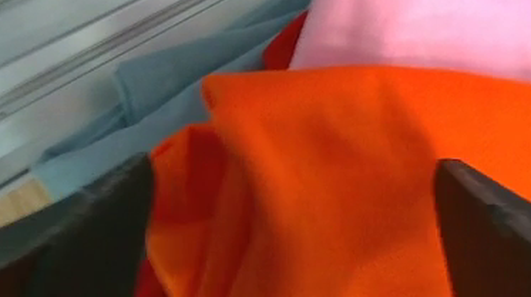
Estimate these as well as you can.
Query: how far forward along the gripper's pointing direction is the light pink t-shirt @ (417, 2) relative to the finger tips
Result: Roughly 58 millimeters
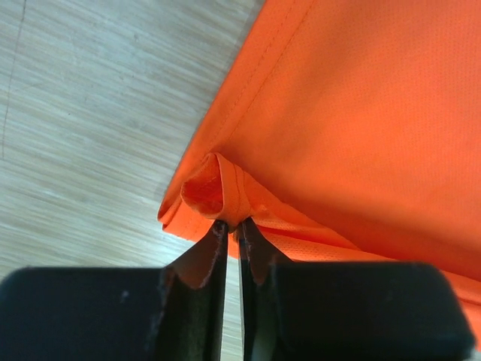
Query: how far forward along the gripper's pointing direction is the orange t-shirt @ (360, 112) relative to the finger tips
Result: Roughly 40 millimeters
